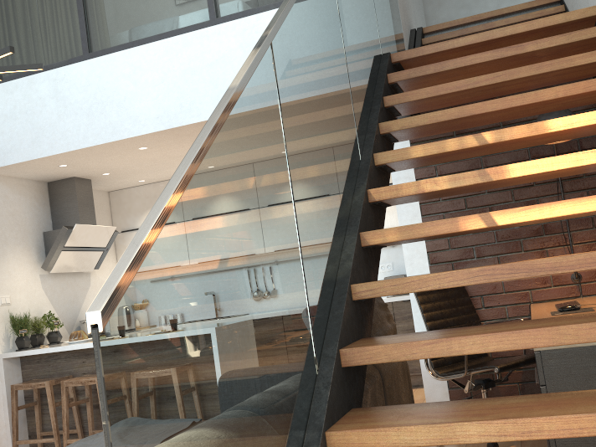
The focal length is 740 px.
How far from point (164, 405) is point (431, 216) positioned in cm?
406

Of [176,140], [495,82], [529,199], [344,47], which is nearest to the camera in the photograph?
[344,47]

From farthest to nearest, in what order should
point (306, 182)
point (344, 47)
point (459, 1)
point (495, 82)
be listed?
point (459, 1)
point (495, 82)
point (344, 47)
point (306, 182)

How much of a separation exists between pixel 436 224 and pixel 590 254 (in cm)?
53

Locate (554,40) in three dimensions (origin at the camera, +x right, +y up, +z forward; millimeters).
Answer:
(1234, 881, 3653)

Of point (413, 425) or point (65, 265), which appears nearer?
point (413, 425)

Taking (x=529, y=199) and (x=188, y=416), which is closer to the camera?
(x=188, y=416)

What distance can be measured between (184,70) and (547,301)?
308 centimetres

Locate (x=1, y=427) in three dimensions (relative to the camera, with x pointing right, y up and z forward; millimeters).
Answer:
(-2458, -1689, 6021)

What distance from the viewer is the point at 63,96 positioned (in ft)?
19.6

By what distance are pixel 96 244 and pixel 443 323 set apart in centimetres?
392

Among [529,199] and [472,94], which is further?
[529,199]

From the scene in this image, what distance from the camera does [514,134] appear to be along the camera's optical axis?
2.96 m

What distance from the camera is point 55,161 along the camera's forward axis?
6251mm

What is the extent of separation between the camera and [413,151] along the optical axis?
3069 millimetres

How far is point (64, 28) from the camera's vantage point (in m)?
6.05

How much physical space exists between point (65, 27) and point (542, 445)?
4.72 metres

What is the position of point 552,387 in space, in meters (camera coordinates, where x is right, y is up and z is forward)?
(0.93, -0.60, 2.75)

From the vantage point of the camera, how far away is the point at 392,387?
331 cm

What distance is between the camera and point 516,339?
77.1 inches

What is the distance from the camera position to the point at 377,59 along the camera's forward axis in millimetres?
3971

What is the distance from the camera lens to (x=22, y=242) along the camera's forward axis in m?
6.60

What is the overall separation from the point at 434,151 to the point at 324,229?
0.91 meters
